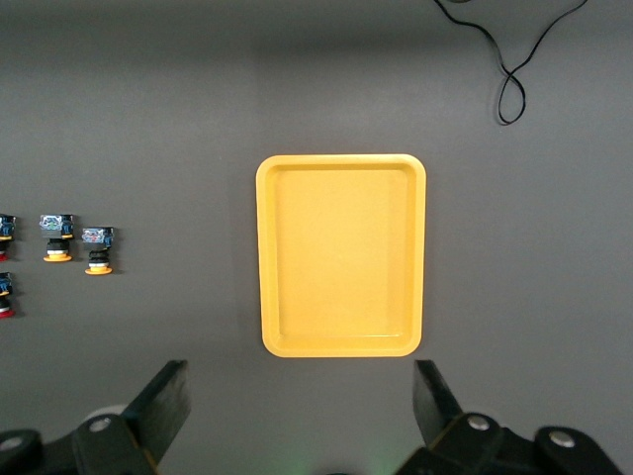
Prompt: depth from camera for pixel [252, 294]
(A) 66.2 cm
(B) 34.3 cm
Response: (A) 66.2 cm

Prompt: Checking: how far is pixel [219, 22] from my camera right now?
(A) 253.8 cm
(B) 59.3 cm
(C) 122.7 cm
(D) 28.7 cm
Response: (B) 59.3 cm

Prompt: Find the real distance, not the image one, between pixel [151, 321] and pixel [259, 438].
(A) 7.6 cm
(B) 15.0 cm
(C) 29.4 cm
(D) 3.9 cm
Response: (C) 29.4 cm

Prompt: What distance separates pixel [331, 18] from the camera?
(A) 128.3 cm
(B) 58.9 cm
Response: (B) 58.9 cm

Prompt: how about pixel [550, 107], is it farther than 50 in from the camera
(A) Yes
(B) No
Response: (B) No

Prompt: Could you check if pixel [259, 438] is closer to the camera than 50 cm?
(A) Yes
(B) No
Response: (B) No

